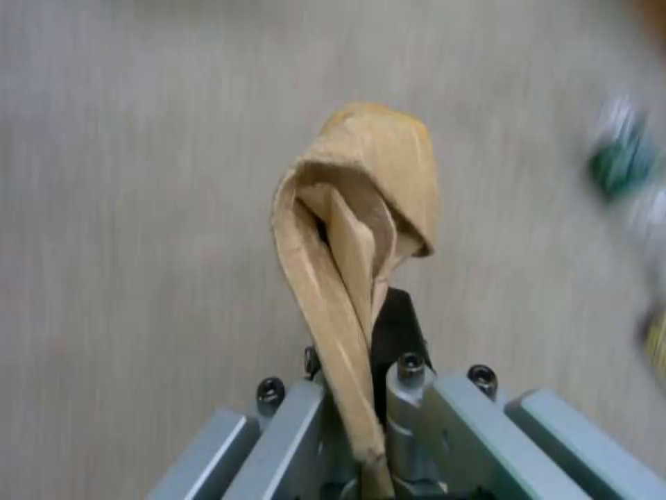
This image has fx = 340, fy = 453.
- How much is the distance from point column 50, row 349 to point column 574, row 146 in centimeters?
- 59.2 cm
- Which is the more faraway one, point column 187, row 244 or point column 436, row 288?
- Point column 436, row 288
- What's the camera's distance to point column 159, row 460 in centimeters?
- 18.9 cm
